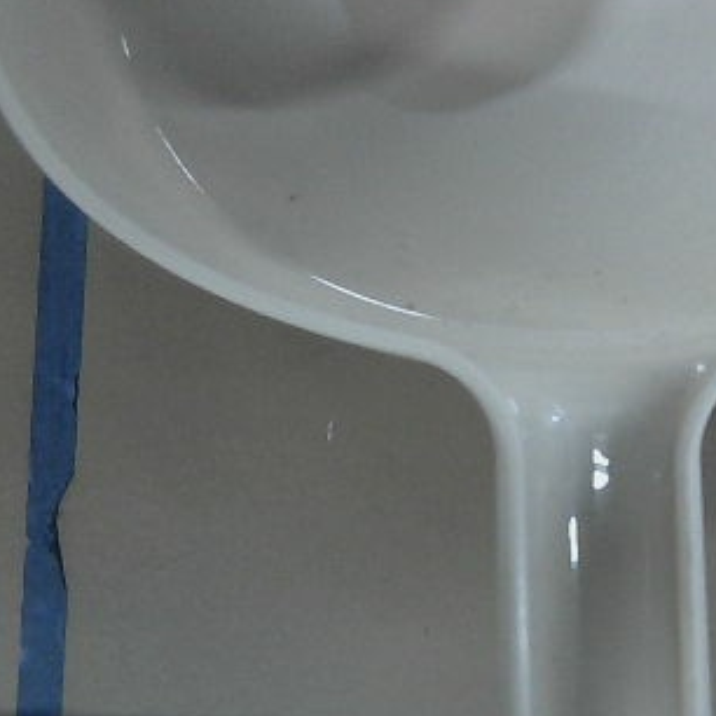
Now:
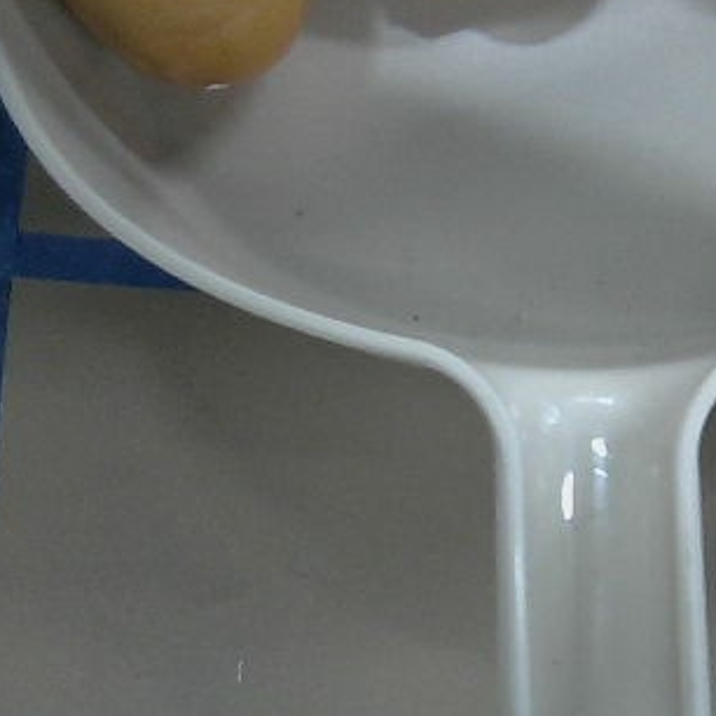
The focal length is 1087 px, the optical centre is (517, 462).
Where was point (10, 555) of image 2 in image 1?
[105, 316]
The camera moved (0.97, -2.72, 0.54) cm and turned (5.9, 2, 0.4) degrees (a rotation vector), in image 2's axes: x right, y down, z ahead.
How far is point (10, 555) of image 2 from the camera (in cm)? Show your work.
Same point in image 1: (105, 316)
Lens distortion: small
With the camera's turn undone = (105, 316) rotated by (-5.9, -2, -0.4) degrees = (64, 431)
Shift in y = 431 - 555 = -124 px
Pixels from centre = 431 - 462 = -31 px
Depth = (focal length · move down - pixels from centre · move ahead) / shift = (1087 · (-2.72) - (-31) · 0.54) / (-124) = (-2956.64 - (-16.74)) / (-124) = -2939.9 / (-124) = 23.7 cm
